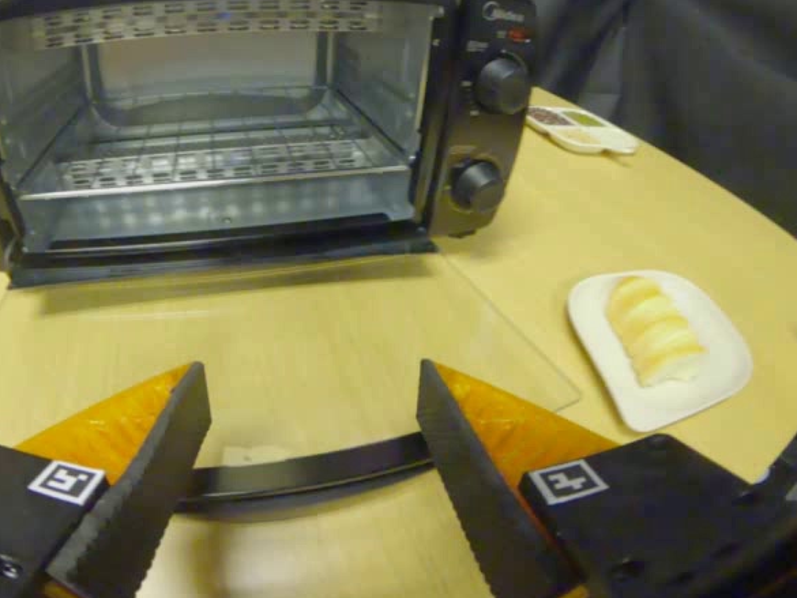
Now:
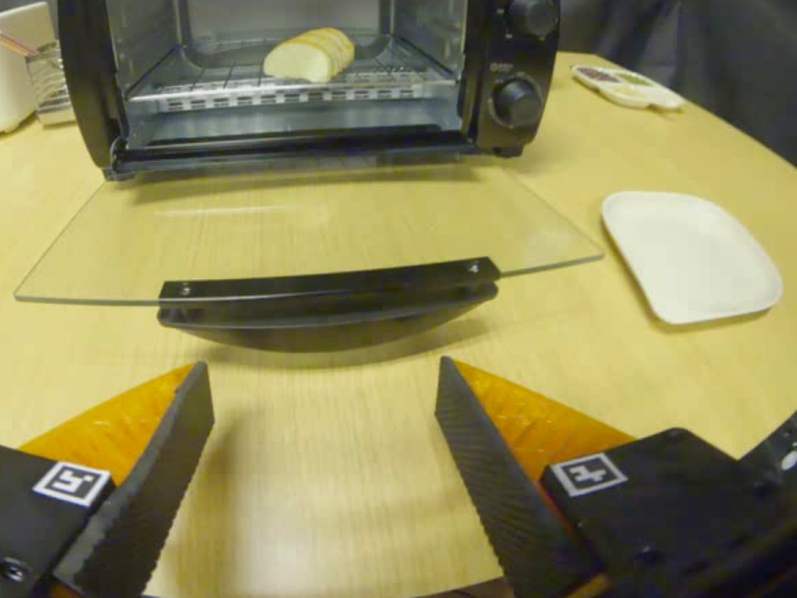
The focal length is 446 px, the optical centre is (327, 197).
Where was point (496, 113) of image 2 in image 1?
[454, 202]
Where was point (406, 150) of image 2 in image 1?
[349, 249]
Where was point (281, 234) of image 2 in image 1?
[210, 361]
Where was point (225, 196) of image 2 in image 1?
[142, 305]
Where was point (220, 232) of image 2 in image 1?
[140, 356]
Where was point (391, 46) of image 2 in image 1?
[327, 101]
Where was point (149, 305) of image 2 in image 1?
hidden
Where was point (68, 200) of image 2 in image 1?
out of view
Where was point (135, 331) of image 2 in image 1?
hidden
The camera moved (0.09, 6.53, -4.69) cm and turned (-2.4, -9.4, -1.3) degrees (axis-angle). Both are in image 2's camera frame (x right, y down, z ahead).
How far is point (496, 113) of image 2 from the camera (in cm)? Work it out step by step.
In image 1: (454, 202)
Lens distortion: too large to triangulate
Depth ≈ 31.8 cm
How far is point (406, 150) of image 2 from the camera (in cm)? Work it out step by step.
In image 1: (349, 249)
Lens distortion: too large to triangulate
Depth ≈ 32.8 cm
